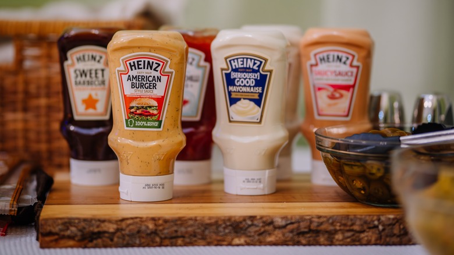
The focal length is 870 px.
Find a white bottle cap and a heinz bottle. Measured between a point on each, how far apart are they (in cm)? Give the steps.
White bottle cap: pixel (146, 188), depth ≈ 85.3 cm
Heinz bottle: pixel (146, 110), depth ≈ 84.2 cm
Offset in the image plane ≈ 7.6 cm
Depth offset = 85.3 - 84.2 = 1.1 cm
Total distance = √(offset in the image plane² + depth offset²) = √(7.6² + 1.1²) = 7.7 cm
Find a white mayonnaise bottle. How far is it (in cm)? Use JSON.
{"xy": [249, 106], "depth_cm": 87.9}
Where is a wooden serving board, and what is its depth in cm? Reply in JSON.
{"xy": [216, 218], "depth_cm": 79.7}
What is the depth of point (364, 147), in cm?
79.9
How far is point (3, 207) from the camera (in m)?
0.82
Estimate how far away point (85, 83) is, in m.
0.93
